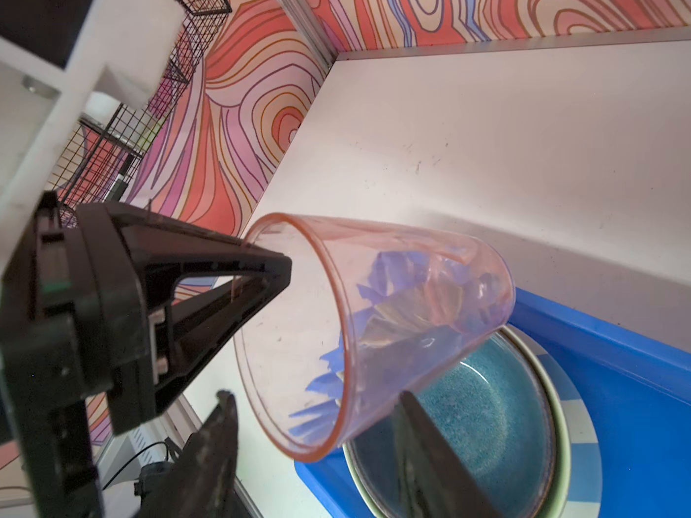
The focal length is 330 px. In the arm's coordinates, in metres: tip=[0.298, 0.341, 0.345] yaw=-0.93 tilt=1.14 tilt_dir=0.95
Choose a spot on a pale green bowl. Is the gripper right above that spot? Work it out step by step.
Pale green bowl: pixel (559, 438)
Where the gripper would land: (360, 417)
Gap right in the image ≈ 0.056 m
Gap up in the image ≈ -0.004 m
Image right, in the arm's axes = (cos(yaw), sin(yaw)) = (cos(-0.93), sin(-0.93)) = (0.598, -0.802)
Image up, in the arm's axes = (-sin(yaw), cos(yaw)) = (0.802, 0.598)
Move = gap right × image right + gap up × image up = 0.056 × (0.598, -0.802) + (-0.004) × (0.802, 0.598) = (0.030, -0.047) m
Target = tip + move = (0.298, 0.341) + (0.030, -0.047) = (0.328, 0.294) m
Length of the move = √(0.030² + (-0.047)²) = 0.056 m
Lined up (within 0.02 m)? 0.056 ≥ 0.02, so no
